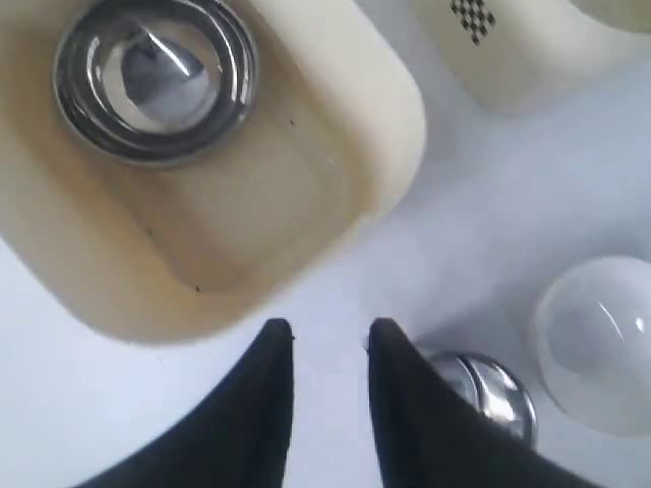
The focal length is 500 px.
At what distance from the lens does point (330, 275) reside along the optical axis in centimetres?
35.5

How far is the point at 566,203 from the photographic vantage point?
377 mm

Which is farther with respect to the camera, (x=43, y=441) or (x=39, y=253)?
(x=43, y=441)

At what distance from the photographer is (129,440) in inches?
12.69

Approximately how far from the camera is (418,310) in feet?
1.164

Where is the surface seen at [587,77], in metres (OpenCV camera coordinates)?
(0.147, -0.080, 0.283)

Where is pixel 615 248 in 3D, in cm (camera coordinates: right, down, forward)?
(21.5, 2.0, 37.3)

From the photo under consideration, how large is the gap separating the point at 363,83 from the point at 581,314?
24.3cm

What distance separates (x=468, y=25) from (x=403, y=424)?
0.966 feet

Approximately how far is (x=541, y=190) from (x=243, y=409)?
34.8 cm

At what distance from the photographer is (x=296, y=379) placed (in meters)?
0.340

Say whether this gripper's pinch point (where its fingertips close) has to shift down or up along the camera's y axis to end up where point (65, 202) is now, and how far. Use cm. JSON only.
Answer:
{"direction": "up", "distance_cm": 4.2}

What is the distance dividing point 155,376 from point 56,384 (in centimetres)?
6.2

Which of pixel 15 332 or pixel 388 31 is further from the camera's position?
pixel 388 31

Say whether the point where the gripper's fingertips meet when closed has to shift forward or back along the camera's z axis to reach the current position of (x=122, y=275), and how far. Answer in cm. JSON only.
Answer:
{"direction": "forward", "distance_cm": 14.4}

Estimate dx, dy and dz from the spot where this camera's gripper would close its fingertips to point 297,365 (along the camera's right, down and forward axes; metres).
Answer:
(-0.020, 0.066, 0.222)

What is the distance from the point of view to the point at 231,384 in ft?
0.284

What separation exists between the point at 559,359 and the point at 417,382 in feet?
1.025

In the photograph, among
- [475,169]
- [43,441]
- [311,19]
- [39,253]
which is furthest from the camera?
[475,169]

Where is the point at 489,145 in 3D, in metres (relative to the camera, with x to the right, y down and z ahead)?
(0.125, -0.057, 0.381)

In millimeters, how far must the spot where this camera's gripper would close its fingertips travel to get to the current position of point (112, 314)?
134

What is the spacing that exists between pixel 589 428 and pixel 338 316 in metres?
0.190

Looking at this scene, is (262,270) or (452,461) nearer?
(452,461)

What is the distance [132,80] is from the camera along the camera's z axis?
30.1cm

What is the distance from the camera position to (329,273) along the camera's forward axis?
1.164 ft

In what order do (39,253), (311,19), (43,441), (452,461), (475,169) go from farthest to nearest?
(475,169) → (43,441) → (311,19) → (39,253) → (452,461)

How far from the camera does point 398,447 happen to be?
9.3cm
